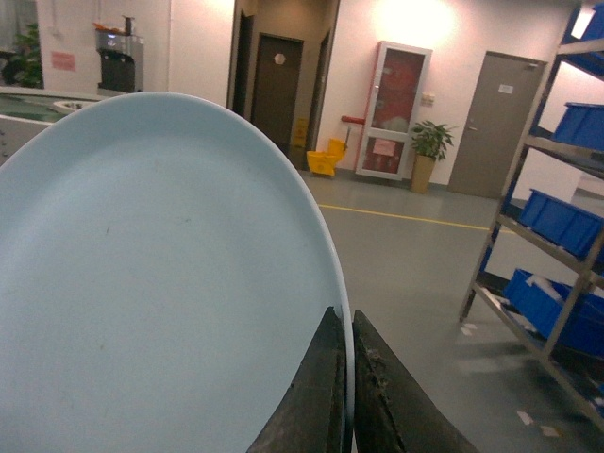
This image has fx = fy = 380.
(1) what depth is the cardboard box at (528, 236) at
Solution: I can't see the cardboard box here.
